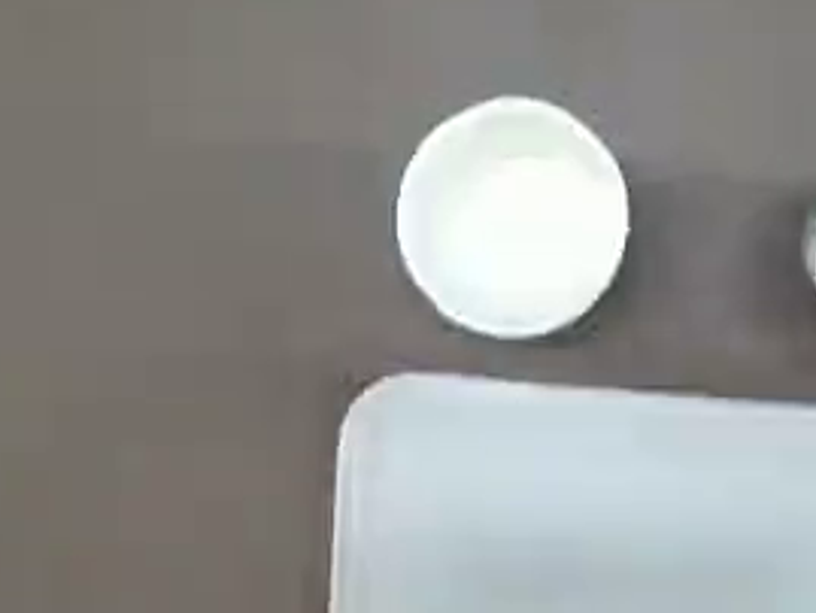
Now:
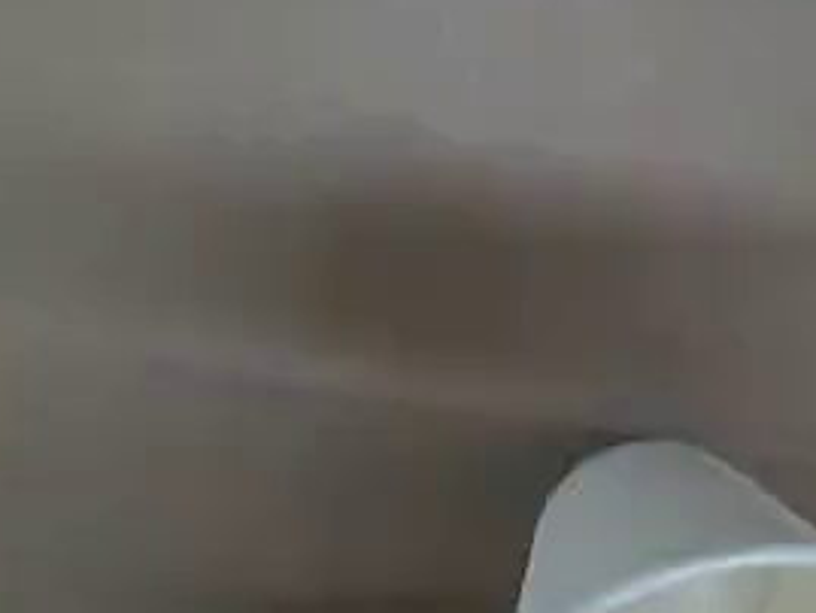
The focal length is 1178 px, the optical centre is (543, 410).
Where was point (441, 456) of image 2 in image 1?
hidden
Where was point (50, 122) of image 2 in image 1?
[208, 32]
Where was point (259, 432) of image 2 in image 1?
[324, 172]
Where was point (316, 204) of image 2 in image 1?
[338, 52]
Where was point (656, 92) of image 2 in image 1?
out of view
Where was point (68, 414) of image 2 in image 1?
[231, 176]
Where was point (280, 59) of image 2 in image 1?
out of view
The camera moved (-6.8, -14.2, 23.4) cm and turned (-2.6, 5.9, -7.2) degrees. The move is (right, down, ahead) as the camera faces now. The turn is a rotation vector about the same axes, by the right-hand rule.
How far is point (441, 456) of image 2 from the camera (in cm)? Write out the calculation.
Same point in image 1: hidden, so can't triangulate
Depth ≈ 25.4 cm
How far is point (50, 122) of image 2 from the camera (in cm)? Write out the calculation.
Same point in image 1: (208, 32)
Lens distortion: small
Without the rotation = (208, 32) rotated by (2.6, -5.9, 7.2) degrees = (123, -91)
Disparity in y = -91 - 122 = -213 px
Pixels from centre = -91 - 410 = -501 px
Depth = (focal length · move down - pixels from centre · move ahead) / disparity = (1178 · (-14.2) - (-501) · 23.4) / (-213) = (-16727.6 - (-11723.4)) / (-213) = -5004.2 / (-213) = 23.5 cm
